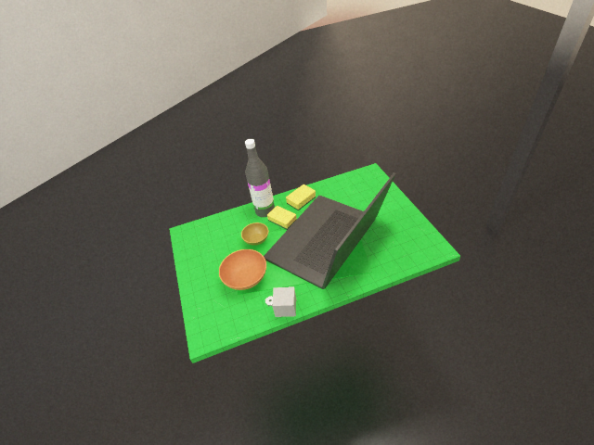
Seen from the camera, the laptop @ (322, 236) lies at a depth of 1.22 m.
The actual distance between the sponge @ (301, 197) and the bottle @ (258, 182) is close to 0.20 m.
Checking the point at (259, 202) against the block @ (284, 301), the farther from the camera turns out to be the point at (259, 202).
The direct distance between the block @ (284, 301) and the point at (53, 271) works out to 2.15 m.
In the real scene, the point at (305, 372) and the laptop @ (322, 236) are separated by 0.90 m, point to point.
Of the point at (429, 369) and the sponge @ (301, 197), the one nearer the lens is the sponge @ (301, 197).
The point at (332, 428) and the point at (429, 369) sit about 0.54 m from each other.
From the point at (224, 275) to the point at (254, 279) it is 0.10 m.
